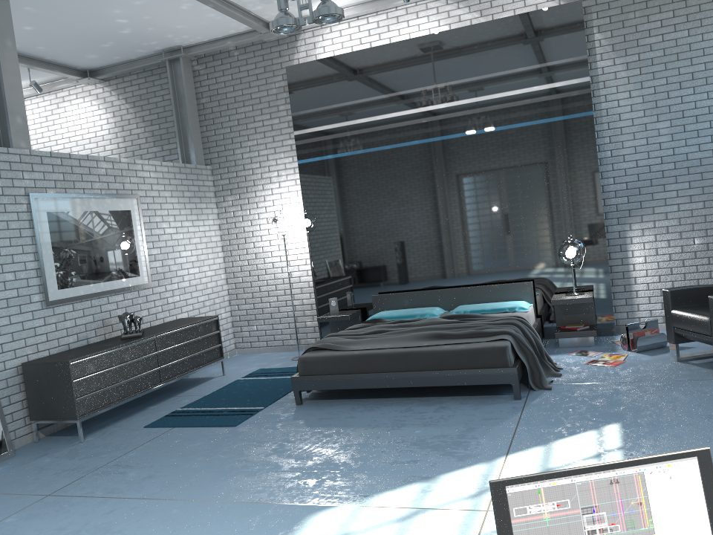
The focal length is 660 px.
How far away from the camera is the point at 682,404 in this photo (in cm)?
447

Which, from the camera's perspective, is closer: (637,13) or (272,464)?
(272,464)

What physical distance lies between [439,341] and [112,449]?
2.72 m

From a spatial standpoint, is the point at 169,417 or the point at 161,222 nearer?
the point at 169,417

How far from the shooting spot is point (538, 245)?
714 cm

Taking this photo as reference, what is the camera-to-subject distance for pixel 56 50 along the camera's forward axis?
25.8 feet

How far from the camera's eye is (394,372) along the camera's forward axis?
5.33 meters

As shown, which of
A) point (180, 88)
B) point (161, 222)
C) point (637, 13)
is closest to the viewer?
point (637, 13)

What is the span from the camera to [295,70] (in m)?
7.91

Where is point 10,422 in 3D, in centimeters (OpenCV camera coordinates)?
(-283, 127, 539)

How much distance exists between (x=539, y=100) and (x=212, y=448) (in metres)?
4.83

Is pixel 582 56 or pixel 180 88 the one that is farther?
pixel 180 88

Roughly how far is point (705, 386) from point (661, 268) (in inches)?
91.4

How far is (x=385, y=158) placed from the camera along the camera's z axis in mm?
7631

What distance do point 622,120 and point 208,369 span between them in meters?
5.41

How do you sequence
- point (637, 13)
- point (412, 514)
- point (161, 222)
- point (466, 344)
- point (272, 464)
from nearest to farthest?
point (412, 514)
point (272, 464)
point (466, 344)
point (637, 13)
point (161, 222)

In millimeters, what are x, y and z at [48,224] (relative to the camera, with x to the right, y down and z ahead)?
(-2779, -386, 5936)

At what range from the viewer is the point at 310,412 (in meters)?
5.41

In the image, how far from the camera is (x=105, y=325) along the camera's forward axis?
6516 millimetres

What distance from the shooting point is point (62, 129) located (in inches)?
369

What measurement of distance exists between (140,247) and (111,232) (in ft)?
1.50

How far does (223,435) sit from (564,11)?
536cm

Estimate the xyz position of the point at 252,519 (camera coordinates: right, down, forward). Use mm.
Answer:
(-548, 1324, 3457)
